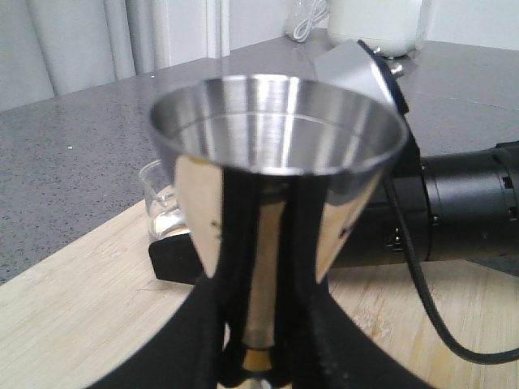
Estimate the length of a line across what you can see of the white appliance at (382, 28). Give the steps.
Actual span ≈ 20.8 cm
Edges: (328, 28), (425, 28)
Apparent span = 425 - 328 = 97 px
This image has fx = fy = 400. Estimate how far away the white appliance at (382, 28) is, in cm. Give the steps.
Distance = focal length * actual span / apparent span = 400 * 20.8 / 97 = 85.8 cm
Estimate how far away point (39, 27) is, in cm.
54.8
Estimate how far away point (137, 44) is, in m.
0.694
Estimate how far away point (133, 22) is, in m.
0.677
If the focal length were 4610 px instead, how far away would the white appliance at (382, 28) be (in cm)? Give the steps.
Distance = focal length * actual span / apparent span = 4610 * 20.8 / 97 = 988.5 cm
